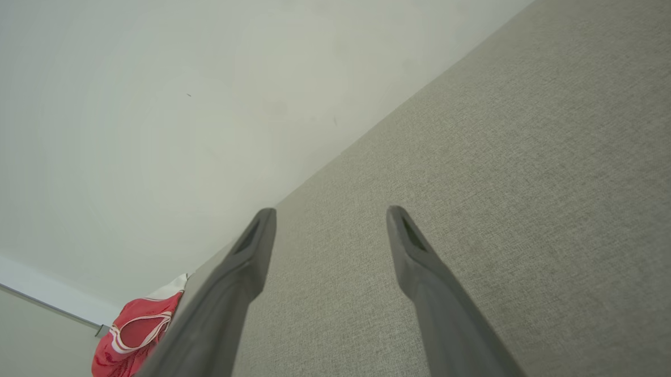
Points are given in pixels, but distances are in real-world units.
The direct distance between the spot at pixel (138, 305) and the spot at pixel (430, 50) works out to 78 cm.
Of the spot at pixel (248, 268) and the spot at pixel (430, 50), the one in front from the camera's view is the spot at pixel (248, 268).
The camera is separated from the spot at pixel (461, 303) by 7 cm.
